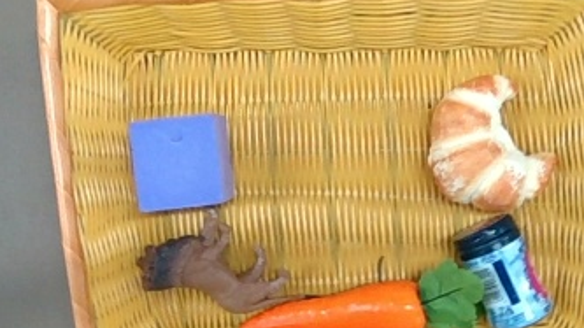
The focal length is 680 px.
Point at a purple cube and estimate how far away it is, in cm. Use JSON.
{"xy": [181, 153], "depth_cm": 46.5}
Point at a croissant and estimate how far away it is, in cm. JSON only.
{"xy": [481, 171], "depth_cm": 48.1}
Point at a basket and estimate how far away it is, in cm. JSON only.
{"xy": [328, 72], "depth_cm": 51.3}
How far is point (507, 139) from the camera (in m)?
0.488
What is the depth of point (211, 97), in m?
0.516
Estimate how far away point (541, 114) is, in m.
0.511
